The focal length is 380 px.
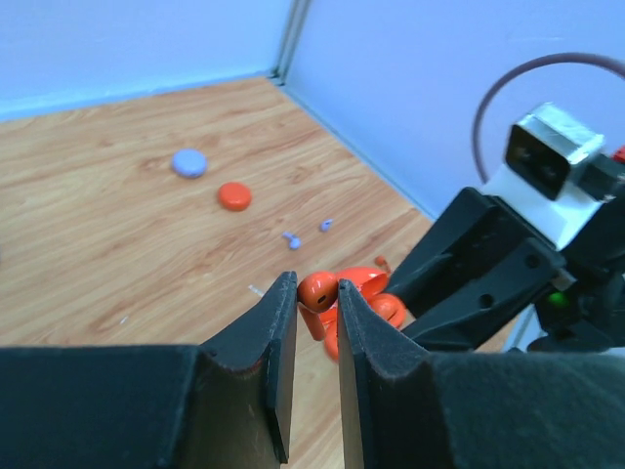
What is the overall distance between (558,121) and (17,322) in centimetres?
48.2

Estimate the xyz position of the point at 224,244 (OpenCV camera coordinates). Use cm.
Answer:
(-12.9, 0.9, 52.2)

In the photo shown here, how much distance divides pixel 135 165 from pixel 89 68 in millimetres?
186

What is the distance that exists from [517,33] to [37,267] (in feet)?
2.426

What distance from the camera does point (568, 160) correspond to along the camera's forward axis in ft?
0.624

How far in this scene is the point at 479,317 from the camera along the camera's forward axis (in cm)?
22.6

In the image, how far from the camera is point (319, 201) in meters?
0.647

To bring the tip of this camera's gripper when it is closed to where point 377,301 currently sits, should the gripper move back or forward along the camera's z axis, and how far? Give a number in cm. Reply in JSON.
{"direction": "forward", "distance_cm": 5.4}

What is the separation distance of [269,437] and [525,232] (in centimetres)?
20.2

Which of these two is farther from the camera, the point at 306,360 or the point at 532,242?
the point at 306,360

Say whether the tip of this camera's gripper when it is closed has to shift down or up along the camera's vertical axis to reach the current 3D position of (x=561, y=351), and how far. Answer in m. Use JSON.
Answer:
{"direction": "down", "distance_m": 0.076}

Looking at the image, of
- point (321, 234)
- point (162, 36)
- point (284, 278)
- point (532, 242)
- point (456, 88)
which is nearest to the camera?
point (284, 278)

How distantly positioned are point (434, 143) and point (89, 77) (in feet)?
2.030

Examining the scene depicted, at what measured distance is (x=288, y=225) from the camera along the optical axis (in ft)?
1.923

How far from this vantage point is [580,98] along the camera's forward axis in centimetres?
57.8

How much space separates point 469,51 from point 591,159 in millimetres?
549

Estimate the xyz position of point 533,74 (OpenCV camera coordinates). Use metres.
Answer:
(0.344, -0.261, 0.603)

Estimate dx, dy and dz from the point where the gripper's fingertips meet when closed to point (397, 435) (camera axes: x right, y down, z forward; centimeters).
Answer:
(1.0, 0.5, -10.5)

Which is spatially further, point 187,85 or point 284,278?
point 187,85

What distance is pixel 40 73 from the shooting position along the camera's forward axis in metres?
0.543

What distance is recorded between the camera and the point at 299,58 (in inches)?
34.63

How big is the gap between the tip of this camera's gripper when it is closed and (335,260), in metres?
0.426

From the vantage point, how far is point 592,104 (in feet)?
1.877

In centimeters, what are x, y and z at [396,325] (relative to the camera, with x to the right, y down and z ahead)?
(4.2, 4.7, 20.3)

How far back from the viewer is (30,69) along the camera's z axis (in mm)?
530

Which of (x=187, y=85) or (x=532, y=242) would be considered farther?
(x=187, y=85)

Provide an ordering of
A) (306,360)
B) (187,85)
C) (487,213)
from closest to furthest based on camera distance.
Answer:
(487,213), (306,360), (187,85)
